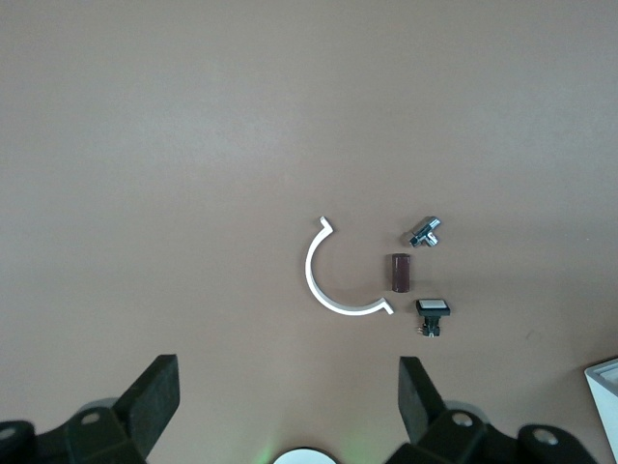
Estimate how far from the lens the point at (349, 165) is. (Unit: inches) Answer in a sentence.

The point at (349, 165) is at a depth of 24.2 in.

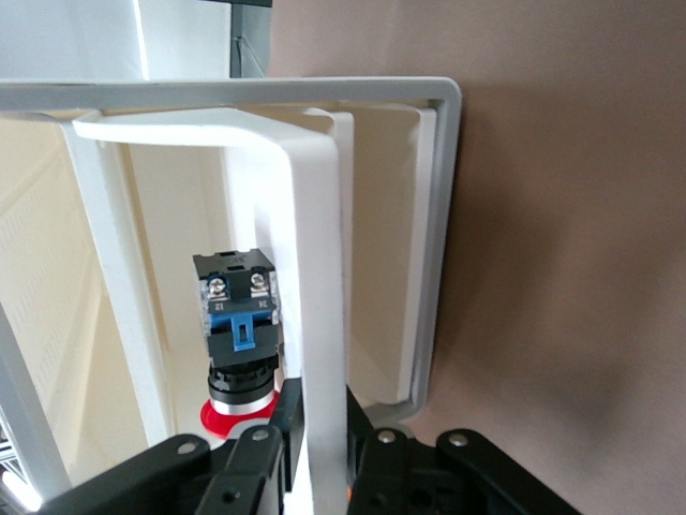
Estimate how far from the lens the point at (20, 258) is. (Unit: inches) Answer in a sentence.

The point at (20, 258) is at a depth of 10.7 in.

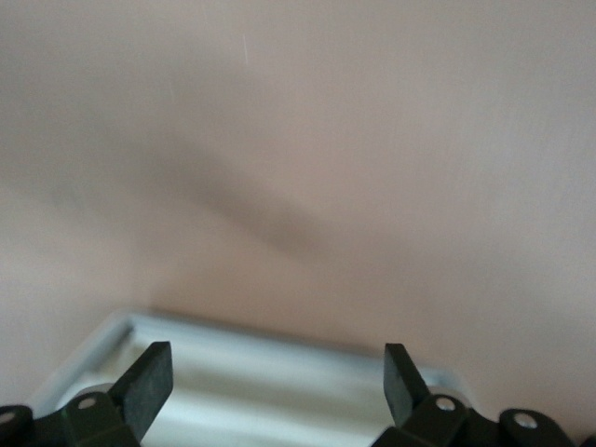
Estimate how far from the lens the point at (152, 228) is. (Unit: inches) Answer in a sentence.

The point at (152, 228) is at a depth of 11.2 in.

